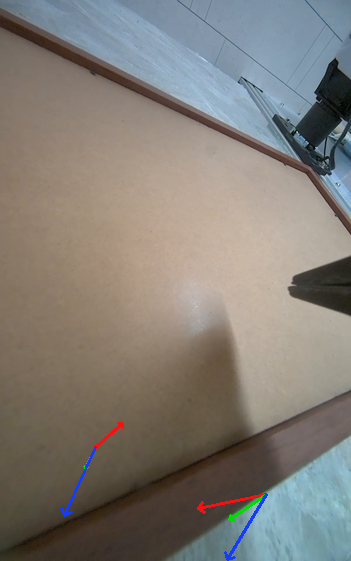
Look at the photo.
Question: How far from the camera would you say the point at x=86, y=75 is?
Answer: About 0.176 m from the camera.

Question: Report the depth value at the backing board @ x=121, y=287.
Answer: It's roughly 0.091 m from the lens.

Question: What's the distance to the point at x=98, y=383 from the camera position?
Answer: Its depth is about 0.070 m.

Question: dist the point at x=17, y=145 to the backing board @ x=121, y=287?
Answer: 0.094 m

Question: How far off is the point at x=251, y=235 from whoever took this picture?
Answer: Maybe 0.163 m.

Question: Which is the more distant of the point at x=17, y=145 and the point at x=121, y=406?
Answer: I'd go with the point at x=17, y=145.

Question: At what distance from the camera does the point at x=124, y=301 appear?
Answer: Somewhere near 0.088 m.

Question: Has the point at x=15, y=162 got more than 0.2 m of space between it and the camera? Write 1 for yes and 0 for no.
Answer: 0

